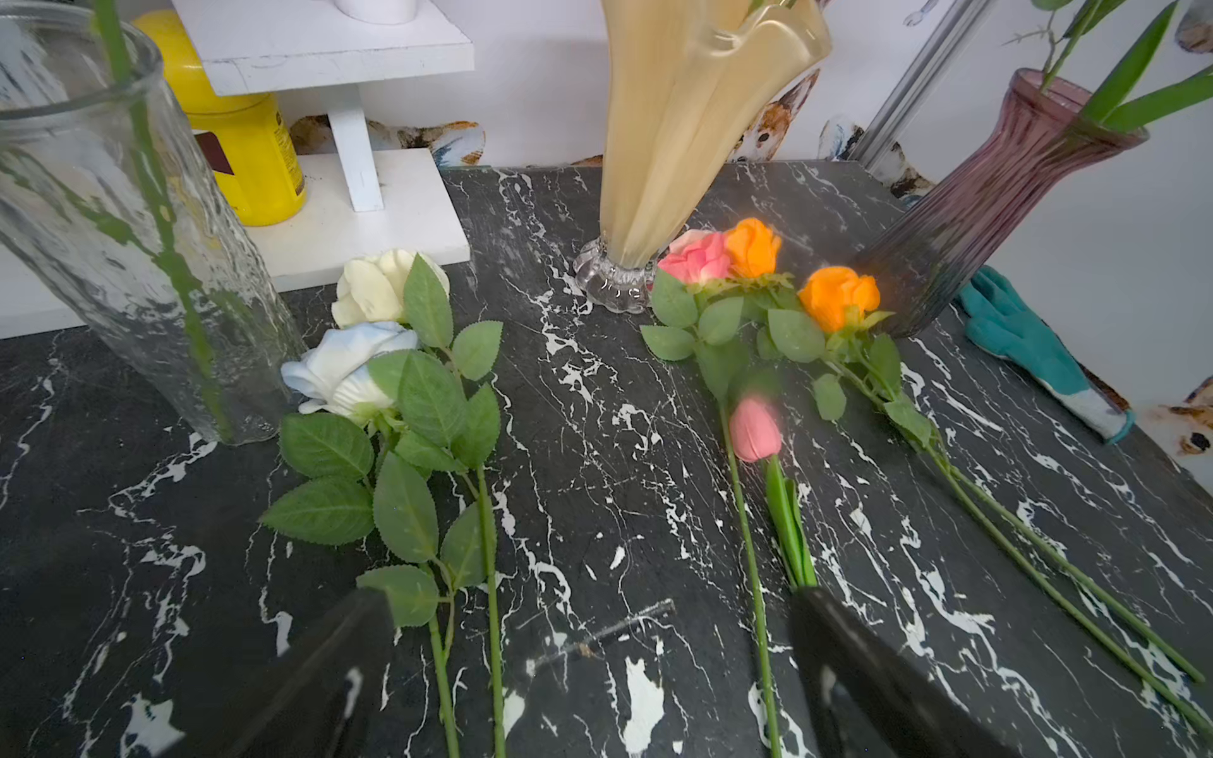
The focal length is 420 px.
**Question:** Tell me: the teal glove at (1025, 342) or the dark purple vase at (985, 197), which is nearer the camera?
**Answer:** the dark purple vase

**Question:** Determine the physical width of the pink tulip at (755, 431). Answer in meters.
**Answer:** ~0.04 meters

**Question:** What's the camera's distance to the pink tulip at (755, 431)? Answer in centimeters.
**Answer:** ~32 centimeters

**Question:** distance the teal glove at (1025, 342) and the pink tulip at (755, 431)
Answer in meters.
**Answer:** ~0.40 meters

